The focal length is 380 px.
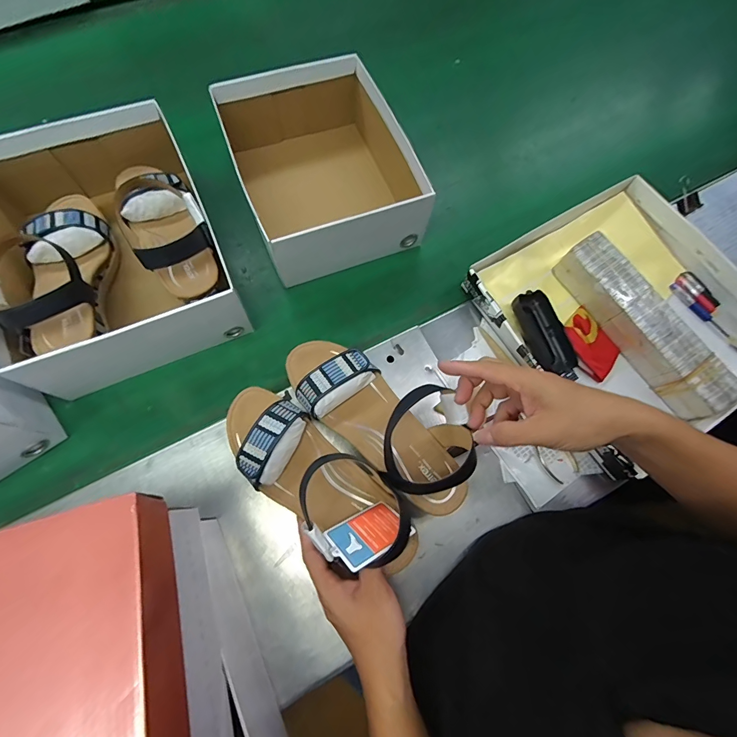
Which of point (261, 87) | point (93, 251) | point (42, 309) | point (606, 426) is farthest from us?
point (261, 87)

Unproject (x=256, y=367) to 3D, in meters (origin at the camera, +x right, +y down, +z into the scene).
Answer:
(-0.146, -0.001, 0.500)

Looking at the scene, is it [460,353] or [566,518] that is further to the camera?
[460,353]

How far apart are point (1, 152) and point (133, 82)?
17.67 inches

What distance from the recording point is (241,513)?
1.417 ft

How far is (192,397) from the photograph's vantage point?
1.564ft

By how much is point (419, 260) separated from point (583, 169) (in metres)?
0.358

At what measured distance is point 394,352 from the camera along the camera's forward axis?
49.9 centimetres

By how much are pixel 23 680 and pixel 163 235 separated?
0.427m

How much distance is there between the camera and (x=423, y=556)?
0.427 meters

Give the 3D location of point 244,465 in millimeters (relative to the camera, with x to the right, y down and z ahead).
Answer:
(-125, 97, 386)

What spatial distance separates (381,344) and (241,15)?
79.2 centimetres

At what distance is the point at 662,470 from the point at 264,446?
354 millimetres

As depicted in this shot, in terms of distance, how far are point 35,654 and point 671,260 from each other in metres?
0.784

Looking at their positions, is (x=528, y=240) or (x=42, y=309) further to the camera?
(x=528, y=240)

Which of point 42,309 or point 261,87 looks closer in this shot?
point 42,309

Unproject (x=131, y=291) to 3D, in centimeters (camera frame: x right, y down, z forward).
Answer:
(-30.7, -9.9, 49.7)

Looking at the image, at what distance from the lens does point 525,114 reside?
65.9 centimetres

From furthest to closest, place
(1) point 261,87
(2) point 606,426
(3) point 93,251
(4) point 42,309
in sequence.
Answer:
(1) point 261,87 → (3) point 93,251 → (4) point 42,309 → (2) point 606,426

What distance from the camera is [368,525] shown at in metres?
0.339

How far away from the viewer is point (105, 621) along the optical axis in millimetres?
204

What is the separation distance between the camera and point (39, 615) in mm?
204

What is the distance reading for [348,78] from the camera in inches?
22.54
